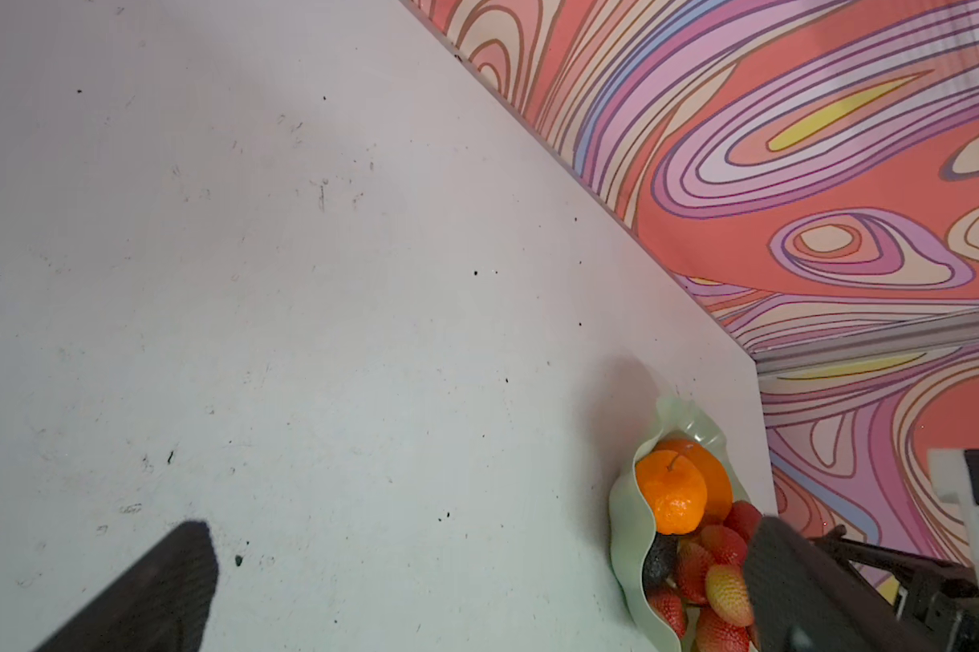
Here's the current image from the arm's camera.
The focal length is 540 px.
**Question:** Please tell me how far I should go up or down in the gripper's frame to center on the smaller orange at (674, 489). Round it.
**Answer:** Down: 26 cm

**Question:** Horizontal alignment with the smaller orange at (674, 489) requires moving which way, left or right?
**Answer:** Right

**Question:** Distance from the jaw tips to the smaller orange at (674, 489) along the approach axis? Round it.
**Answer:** Roughly 24 cm

